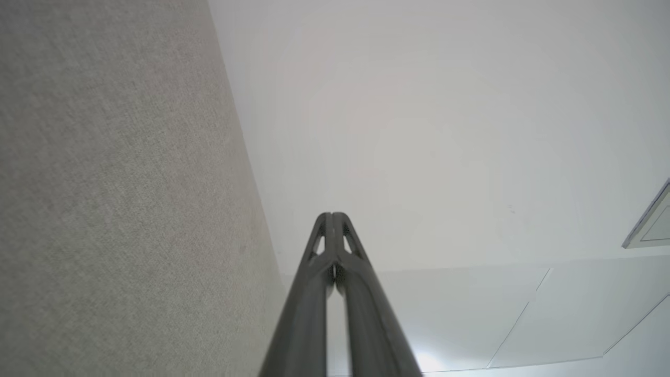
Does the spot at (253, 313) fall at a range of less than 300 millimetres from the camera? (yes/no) No.
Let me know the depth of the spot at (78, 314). 136 millimetres.
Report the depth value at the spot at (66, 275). 132 millimetres.
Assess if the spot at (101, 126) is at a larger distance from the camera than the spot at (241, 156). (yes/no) No.
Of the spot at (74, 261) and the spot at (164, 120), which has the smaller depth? The spot at (74, 261).
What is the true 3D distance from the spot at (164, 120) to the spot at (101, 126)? 57 millimetres.
